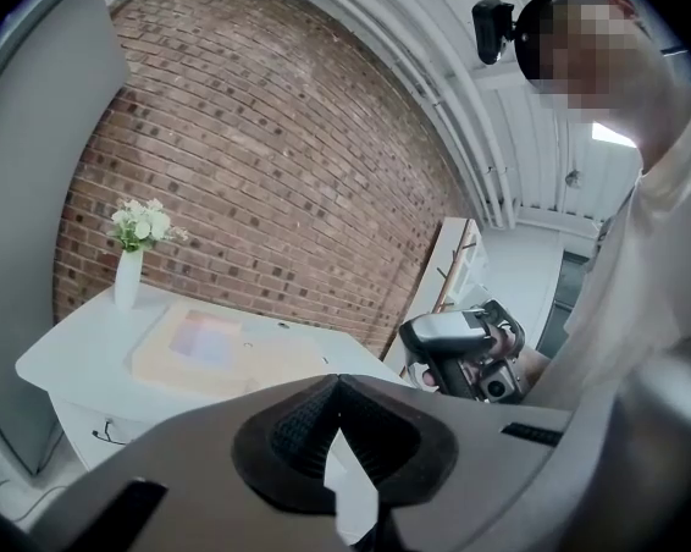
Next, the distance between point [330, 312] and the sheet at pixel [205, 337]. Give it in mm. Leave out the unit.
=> 723
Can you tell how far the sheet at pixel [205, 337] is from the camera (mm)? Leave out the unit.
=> 457
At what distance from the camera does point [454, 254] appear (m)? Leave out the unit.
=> 1.027
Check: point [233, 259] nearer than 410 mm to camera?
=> No.
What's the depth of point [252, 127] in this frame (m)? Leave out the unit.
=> 0.617
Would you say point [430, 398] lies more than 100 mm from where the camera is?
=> No.
